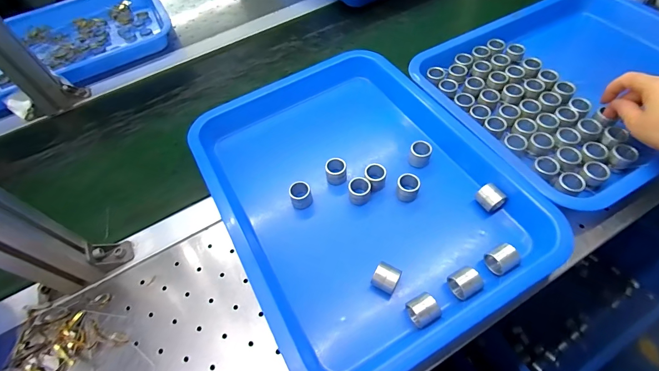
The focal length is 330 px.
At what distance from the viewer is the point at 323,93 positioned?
495 millimetres

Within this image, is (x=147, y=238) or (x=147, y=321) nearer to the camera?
(x=147, y=321)

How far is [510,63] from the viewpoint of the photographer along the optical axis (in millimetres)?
477

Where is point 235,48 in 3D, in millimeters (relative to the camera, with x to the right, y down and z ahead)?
(-168, -245, 589)

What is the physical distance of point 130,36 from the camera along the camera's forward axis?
0.621 metres

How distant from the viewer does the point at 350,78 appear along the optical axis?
0.487m

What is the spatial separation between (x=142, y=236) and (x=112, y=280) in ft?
0.181

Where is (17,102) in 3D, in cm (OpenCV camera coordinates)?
(-49.3, -13.1, 51.4)

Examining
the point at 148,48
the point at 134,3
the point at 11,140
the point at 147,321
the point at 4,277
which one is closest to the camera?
the point at 147,321

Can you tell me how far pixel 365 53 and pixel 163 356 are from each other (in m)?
0.439

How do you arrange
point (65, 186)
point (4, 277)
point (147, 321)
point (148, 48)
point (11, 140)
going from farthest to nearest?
point (148, 48), point (11, 140), point (65, 186), point (4, 277), point (147, 321)

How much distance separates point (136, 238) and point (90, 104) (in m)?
0.277

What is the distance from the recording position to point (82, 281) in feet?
1.165

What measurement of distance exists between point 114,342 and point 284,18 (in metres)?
0.579

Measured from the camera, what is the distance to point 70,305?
0.344 metres

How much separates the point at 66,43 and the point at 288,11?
0.416m

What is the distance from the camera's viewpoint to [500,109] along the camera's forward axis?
1.406 ft

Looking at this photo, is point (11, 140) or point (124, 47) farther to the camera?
point (124, 47)

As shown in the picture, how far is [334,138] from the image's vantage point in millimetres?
515

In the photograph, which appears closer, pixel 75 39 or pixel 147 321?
pixel 147 321

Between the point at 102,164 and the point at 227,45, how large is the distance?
29.4cm

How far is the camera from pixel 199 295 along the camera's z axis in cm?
34.5

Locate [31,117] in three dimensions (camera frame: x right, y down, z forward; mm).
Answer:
(-472, -108, 516)
